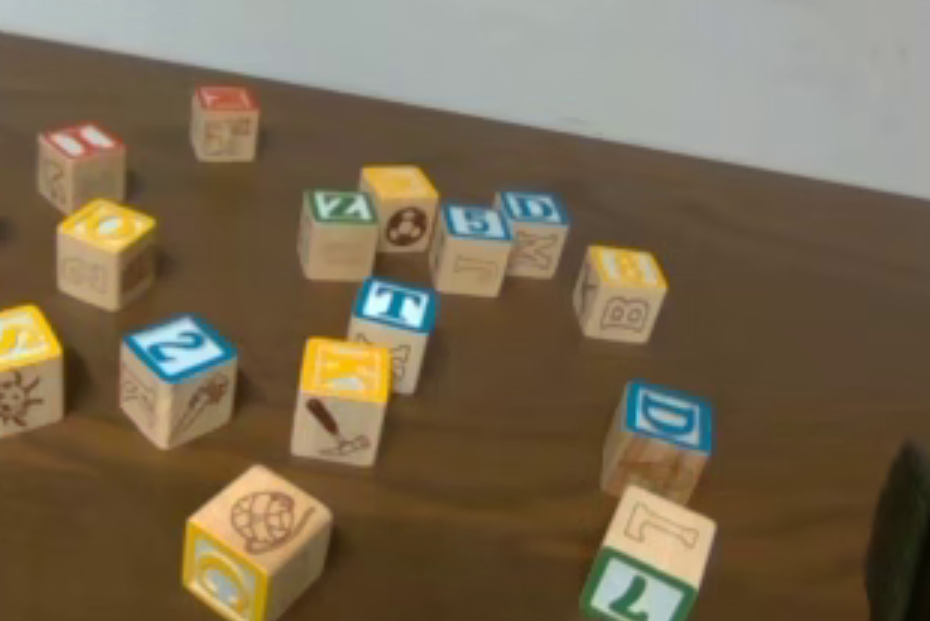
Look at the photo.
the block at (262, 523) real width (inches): 1.5
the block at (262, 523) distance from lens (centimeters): 27.4
